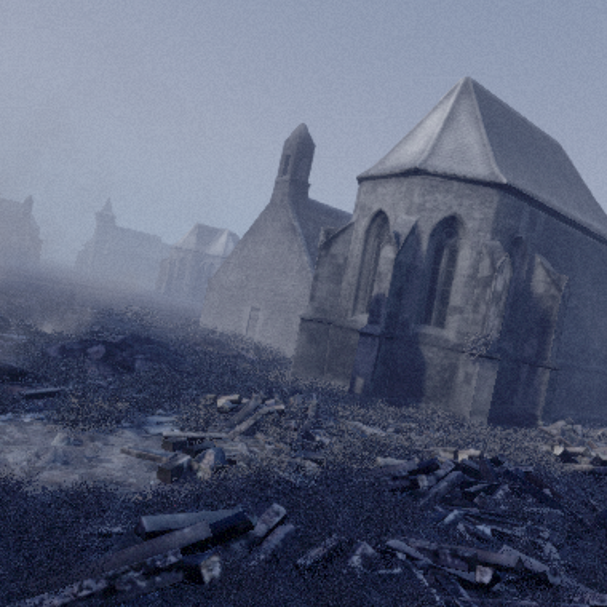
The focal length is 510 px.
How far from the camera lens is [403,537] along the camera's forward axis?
6052mm

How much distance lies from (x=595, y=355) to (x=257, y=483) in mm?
17952

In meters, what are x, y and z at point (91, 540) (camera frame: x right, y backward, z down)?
(-1.88, -4.98, 2.16)

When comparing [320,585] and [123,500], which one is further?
[123,500]

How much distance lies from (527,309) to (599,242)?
5322mm

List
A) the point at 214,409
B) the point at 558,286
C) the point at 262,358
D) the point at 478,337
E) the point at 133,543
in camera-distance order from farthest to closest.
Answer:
the point at 262,358 > the point at 558,286 > the point at 478,337 > the point at 214,409 > the point at 133,543

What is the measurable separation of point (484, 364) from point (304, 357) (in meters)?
6.33

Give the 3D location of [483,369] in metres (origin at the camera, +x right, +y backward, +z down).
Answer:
(5.25, -14.18, 1.91)

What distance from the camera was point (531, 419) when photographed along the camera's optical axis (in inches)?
624

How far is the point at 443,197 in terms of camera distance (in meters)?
15.6

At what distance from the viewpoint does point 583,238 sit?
18.3 meters

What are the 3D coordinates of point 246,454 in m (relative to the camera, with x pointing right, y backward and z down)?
(-0.82, -8.11, 2.33)

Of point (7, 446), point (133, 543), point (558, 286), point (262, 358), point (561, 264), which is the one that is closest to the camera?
point (133, 543)

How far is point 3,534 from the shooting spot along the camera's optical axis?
16.9ft

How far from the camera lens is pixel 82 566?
4.41m

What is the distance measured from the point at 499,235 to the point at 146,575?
1435 centimetres

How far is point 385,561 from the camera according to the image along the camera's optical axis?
529 cm

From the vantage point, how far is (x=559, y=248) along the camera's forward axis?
17.5m

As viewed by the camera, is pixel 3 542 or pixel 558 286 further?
pixel 558 286

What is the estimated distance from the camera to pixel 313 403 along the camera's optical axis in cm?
1215

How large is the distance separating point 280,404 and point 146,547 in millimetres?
7489

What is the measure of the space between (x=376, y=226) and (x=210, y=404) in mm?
9213

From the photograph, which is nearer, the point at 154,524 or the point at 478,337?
the point at 154,524
